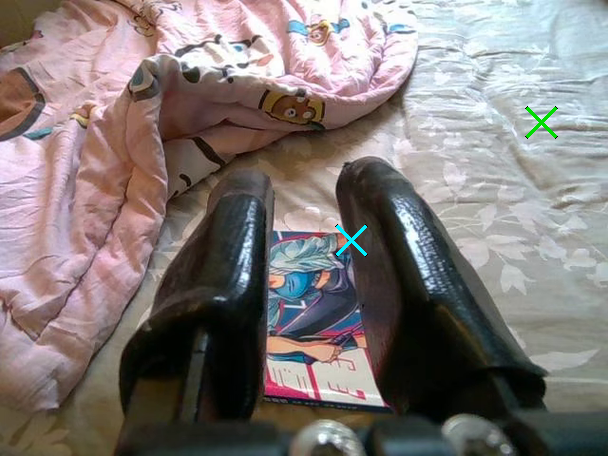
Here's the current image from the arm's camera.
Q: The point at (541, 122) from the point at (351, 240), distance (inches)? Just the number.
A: 19.8
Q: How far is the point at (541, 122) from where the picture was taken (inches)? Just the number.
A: 19.2
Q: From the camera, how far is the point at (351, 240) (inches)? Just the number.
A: 4.0
